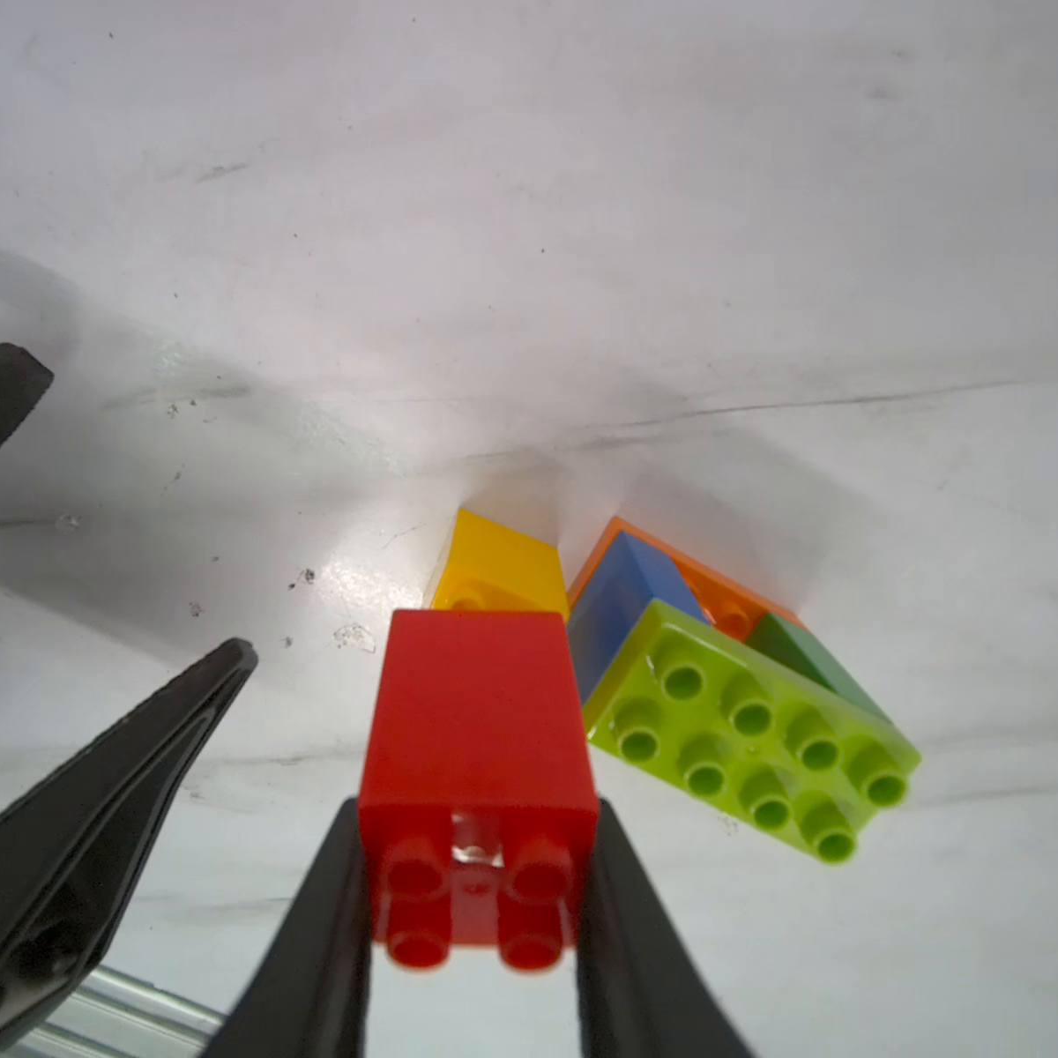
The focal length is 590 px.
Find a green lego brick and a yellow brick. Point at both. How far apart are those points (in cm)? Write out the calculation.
Green lego brick: at (700, 711), depth ~ 12.2 cm
Yellow brick: at (501, 567), depth ~ 15.0 cm
Difference in the image plane ~ 4.7 cm
Depth difference = 15.0 - 12.2 = 2.8 cm
Straight-line distance = sqrt(difference in the image plane**2 + depth difference**2) = sqrt(4.7**2 + 2.8**2) = 5.5 cm
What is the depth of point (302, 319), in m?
0.160
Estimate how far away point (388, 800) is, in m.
0.074
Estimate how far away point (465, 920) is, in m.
0.079
